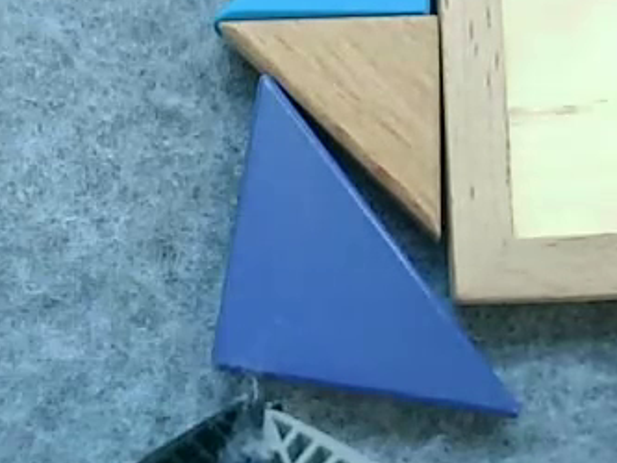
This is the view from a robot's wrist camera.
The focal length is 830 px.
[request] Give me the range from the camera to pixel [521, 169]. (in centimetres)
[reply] approx. 13 cm
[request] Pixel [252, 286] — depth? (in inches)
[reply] approx. 5 in
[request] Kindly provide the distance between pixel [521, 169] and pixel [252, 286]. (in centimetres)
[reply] approx. 5 cm
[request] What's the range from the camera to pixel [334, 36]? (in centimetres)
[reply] approx. 13 cm
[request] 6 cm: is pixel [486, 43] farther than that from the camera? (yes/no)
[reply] yes
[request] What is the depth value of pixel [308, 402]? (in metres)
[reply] approx. 0.13 m
